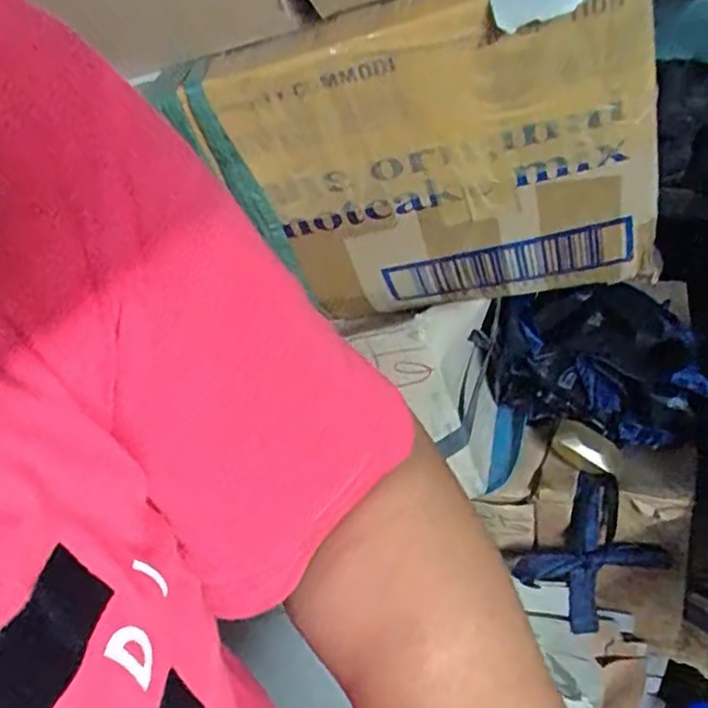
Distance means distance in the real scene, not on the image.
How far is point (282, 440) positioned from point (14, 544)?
0.334ft

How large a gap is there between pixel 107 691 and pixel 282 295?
13.4cm

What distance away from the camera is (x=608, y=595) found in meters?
0.530

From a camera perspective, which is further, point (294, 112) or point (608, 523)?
point (608, 523)

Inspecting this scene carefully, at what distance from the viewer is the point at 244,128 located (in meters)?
0.391

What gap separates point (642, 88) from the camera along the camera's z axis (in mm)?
336

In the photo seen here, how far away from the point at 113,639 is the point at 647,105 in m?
0.342

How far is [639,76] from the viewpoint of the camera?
1.083ft

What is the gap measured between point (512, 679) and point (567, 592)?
31.5 cm

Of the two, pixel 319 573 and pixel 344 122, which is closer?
pixel 319 573

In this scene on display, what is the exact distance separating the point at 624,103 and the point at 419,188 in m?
0.118

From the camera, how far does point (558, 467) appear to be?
1.716 feet

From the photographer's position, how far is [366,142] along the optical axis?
1.247 feet

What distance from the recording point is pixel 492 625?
0.240 metres

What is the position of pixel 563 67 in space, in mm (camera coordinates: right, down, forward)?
(102, -140, 330)

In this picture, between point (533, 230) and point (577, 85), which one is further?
point (533, 230)

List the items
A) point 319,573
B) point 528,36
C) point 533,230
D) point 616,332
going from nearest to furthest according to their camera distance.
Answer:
1. point 319,573
2. point 528,36
3. point 533,230
4. point 616,332

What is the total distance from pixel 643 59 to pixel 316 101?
0.164 metres

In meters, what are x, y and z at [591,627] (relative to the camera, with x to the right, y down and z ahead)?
(0.186, 0.213, 0.522)

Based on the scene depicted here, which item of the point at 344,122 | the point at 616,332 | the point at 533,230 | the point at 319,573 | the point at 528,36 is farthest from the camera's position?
the point at 616,332

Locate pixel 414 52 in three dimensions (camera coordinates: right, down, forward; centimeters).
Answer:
(3.0, -14.9, 33.5)

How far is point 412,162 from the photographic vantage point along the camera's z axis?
0.388 metres

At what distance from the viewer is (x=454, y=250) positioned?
43.1cm
